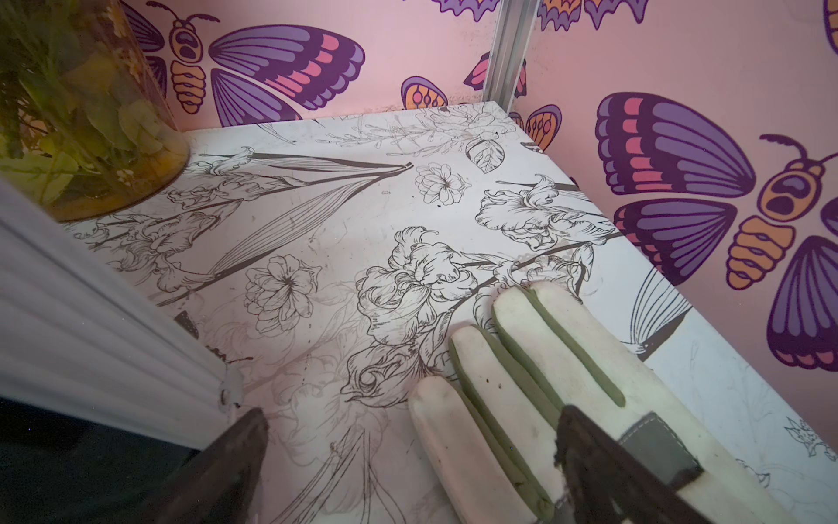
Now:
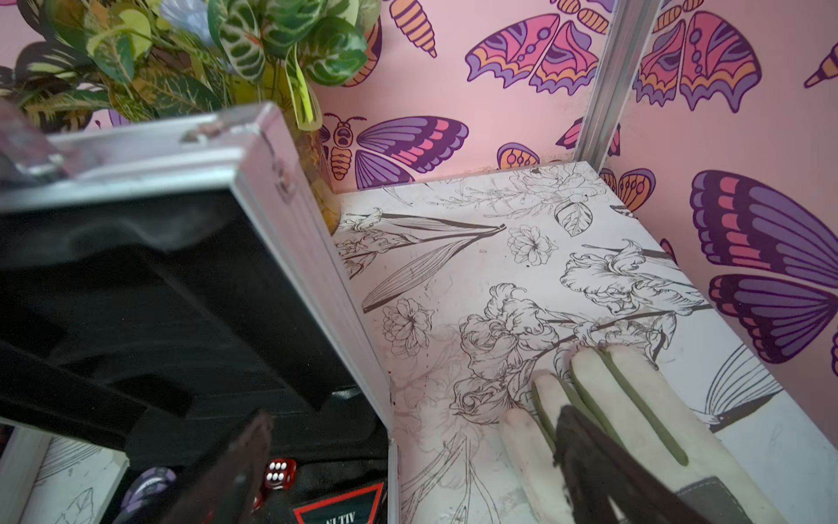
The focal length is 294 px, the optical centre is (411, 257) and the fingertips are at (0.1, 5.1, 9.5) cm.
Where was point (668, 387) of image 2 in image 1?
[595, 321]
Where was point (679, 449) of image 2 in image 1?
[616, 389]
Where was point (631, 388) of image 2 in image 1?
[561, 328]
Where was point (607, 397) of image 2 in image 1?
[537, 343]
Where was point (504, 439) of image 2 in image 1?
[416, 422]
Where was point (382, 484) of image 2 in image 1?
out of view
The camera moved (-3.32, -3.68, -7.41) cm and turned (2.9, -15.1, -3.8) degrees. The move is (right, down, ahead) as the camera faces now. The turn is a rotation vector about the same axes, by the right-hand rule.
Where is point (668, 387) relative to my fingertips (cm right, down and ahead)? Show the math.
Match in image 1: (595, 321)
Lens distortion: small
Corrected for the turn = (595, 321) rotated by (-2.9, 15.1, 3.8) degrees = (725, 373)
Disparity in x = 725 - 668 = 57 px
Pixels from centre = 725 - 411 = 314 px
Depth = (focal length * move right - pixels from centre * move ahead) / disparity = (294 * (-3.32) - 314 * (-7.41)) / 57 = (-976.08 - (-2326.74)) / 57 = 1350.66 / 57 = 23.7 cm
Right of the camera ~ 20.8 cm
Down from the camera ~ 9.9 cm
From the fingertips = (right, down, depth) - fingertips = (20.8, 9.9, 23.7) - (0.1, 5.1, 9.5) = (20.7, 4.8, 14.2) cm
Is that point where the fingertips would close? no
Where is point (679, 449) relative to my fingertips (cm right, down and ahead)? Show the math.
Match in image 1: (616, 389)
Lens distortion: small
Corrected for the turn = (616, 389) rotated by (-2.9, 15.1, 3.8) degrees = (757, 468)
Disparity in x = 757 - 679 = 78 px
Pixels from centre = 757 - 411 = 346 px
Depth = (focal length * move right - pixels from centre * move ahead) / disparity = (294 * (-3.32) - 346 * (-7.41)) / 78 = (-976.08 - (-2563.86)) / 78 = 1587.78 / 78 = 20.4 cm
Right of the camera ~ 18.7 cm
Down from the camera ~ 12.5 cm
From the fingertips = (right, down, depth) - fingertips = (18.7, 12.5, 20.4) - (0.1, 5.1, 9.5) = (18.6, 7.4, 10.9) cm
Is that point where the fingertips would close? no
